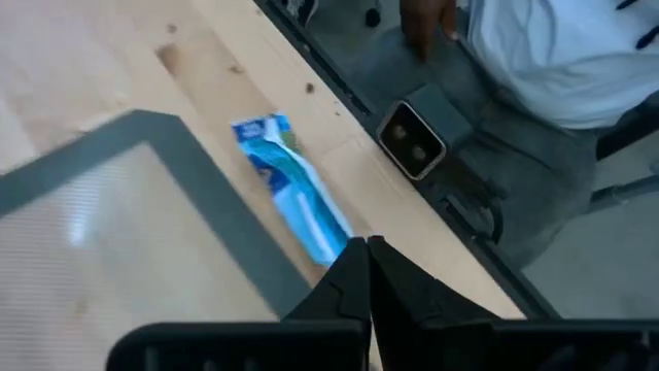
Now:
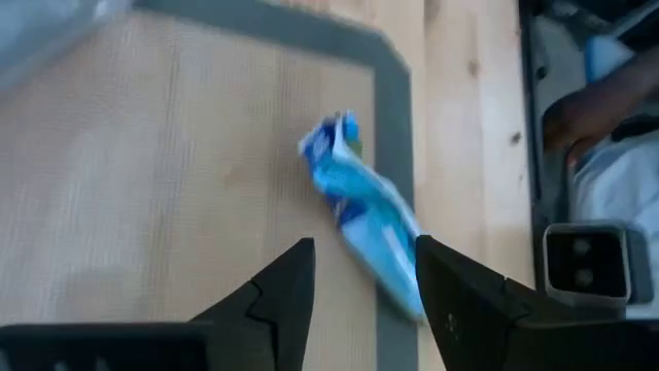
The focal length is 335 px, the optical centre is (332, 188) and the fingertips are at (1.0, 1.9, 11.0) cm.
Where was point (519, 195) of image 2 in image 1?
[347, 126]
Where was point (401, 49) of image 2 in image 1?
[160, 107]
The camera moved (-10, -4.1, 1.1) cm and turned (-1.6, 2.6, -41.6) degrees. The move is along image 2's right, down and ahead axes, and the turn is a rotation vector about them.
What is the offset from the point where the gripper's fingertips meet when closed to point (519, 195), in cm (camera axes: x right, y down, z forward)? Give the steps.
In image 1: (347, 126)
Lens distortion: small
With the camera's turn undone = (347, 126) rotated by (1.6, -2.6, 41.6) degrees = (374, 138)
Parallax in x = 374 - 519 = -145 px
Pixels from centre = 374 - 332 = 42 px
Depth = (focal length * move right - pixels from centre * move ahead) / parallax = (335 * (-10) - 42 * 1.1) / (-145) = (-3350 - 46.2) / (-145) = -3396.2 / (-145) = 23.4 cm
Right of the camera = (x - centre x) * depth / focal length = (519 - 332) * 23.4 / 335 = 13.1 cm
Down from the camera = (y - centre y) * depth / focal length = (195 - 188) * 23.4 / 335 = 0.5 cm
From the fingertips = (right, down, depth) - fingertips = (13.1, 0.5, 23.4) - (1.0, 1.9, 11.0) = (12.1, -1.4, 12.4) cm
Between the fingers? no
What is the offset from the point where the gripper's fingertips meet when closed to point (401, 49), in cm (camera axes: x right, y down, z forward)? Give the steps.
In image 1: (160, 107)
Lens distortion: small
With the camera's turn undone = (160, 107) rotated by (1.6, -2.6, 41.6) degrees = (244, -6)
Parallax in x = 244 - 401 = -157 px
Pixels from centre = 244 - 332 = -88 px
Depth = (focal length * move right - pixels from centre * move ahead) / parallax = (335 * (-10) - (-88) * 1.1) / (-157) = (-3350 - (-96.8)) / (-157) = -3253.2 / (-157) = 20.7 cm
Right of the camera = (x - centre x) * depth / focal length = (401 - 332) * 20.7 / 335 = 4.3 cm
Down from the camera = (y - centre y) * depth / focal length = (49 - 188) * 20.7 / 335 = -8.6 cm
From the fingertips = (right, down, depth) - fingertips = (4.3, -8.6, 20.7) - (1.0, 1.9, 11.0) = (3.3, -10.5, 9.7) cm
Between the fingers? no
